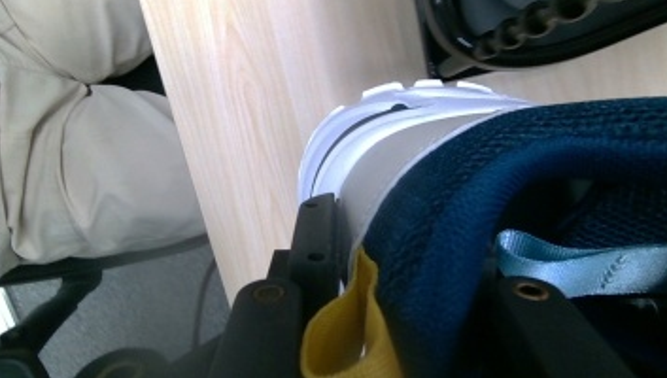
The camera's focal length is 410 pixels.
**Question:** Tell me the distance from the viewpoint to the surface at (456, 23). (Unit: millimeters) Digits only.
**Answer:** 266

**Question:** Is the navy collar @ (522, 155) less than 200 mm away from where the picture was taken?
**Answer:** yes

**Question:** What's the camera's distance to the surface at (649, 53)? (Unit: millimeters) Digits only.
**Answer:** 362

